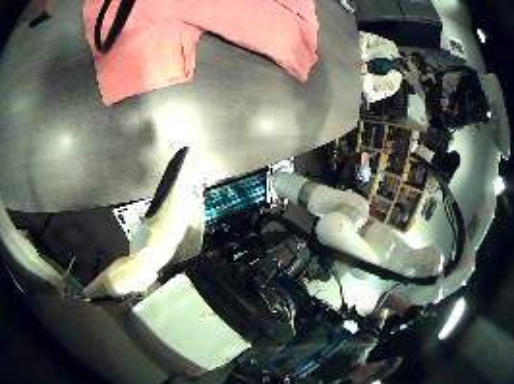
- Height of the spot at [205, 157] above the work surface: 0cm.
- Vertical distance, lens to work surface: 27cm.
